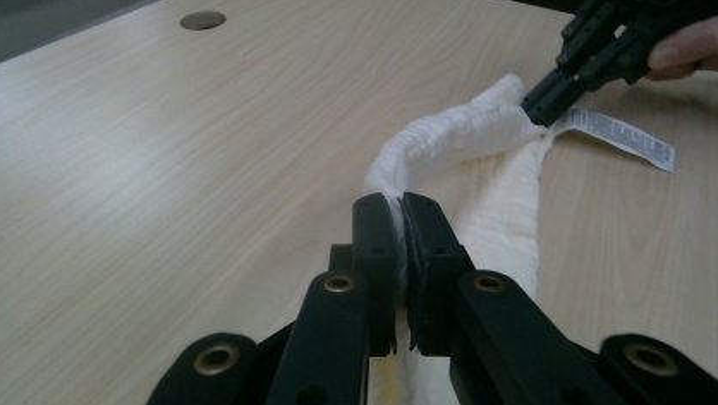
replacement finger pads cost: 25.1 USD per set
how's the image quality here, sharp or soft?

It's a bit soft and low-res, but the main objects are still easy to make out.

Say how far the spot at pixel <486, 184> is from the fabric at <474, 134>.

1.5 inches

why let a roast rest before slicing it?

Resting helps the meat hold on to its juices when it's cut.

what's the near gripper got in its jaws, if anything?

a white cloth

Depth of the spot at pixel <124, 122> from the viewer?

11.3 inches

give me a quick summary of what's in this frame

Two black grippers hold a white cloth with a printed label above a light wood-grain table, with part of a person's hand at the upper right.

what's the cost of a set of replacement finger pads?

25.1 USD

Is it the spot at pixel <486, 184> or the spot at pixel <507, 268> that's farther from the camera?

The spot at pixel <486, 184>

What is the distance between the camera and the fabric at <474, 134>?

8.8 inches

